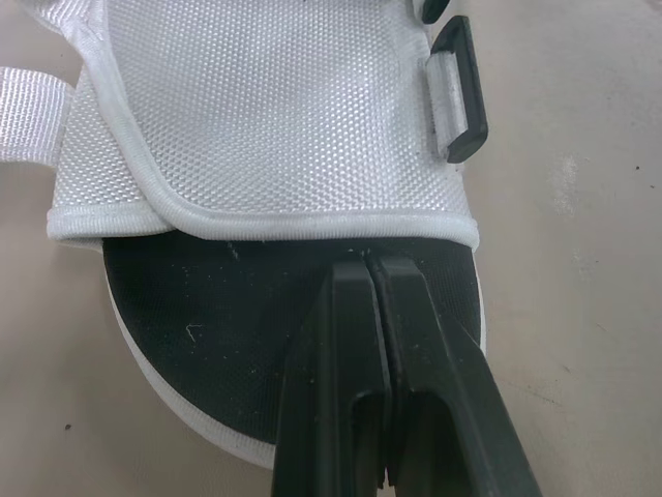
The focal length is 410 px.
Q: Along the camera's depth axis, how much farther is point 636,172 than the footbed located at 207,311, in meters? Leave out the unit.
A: 0.063
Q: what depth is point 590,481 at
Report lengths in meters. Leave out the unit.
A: 0.103
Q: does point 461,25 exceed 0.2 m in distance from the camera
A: no
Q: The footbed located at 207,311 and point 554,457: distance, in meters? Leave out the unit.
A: 0.097
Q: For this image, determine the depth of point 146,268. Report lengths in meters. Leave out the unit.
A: 0.098
